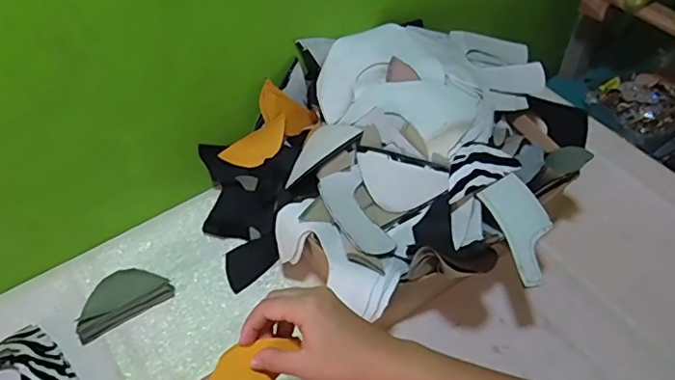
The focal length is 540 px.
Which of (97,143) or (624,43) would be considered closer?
(97,143)

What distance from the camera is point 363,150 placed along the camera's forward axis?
0.68 m

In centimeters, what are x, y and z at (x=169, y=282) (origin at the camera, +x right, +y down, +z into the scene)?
(-21.8, 11.9, 70.4)

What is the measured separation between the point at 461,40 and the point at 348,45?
174 mm

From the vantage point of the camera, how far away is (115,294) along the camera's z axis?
2.220 feet

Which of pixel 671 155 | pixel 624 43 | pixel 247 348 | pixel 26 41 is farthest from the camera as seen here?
pixel 624 43

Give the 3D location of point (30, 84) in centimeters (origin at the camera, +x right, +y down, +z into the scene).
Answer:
(-31.7, -10.9, 56.2)

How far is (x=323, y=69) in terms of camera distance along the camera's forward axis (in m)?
0.76

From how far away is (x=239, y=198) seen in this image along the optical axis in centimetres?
76.2

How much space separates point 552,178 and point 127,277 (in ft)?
1.75

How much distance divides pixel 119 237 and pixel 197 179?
0.14 m

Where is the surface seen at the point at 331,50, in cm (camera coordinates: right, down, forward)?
(-0.9, -19.8, 77.3)

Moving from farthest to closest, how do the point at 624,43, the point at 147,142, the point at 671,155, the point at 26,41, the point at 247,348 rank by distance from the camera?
the point at 624,43 → the point at 671,155 → the point at 147,142 → the point at 26,41 → the point at 247,348

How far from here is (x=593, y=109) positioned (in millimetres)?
1003

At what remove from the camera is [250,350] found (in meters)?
0.44

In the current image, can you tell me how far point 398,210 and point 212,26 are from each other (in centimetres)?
31.2

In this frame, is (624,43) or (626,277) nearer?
(626,277)

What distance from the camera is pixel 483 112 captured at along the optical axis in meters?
0.69

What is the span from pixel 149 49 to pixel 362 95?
270 mm

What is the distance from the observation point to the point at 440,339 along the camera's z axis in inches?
25.72

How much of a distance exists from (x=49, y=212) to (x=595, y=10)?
938 mm

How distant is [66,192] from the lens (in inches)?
26.45

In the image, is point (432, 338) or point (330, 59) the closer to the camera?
point (432, 338)
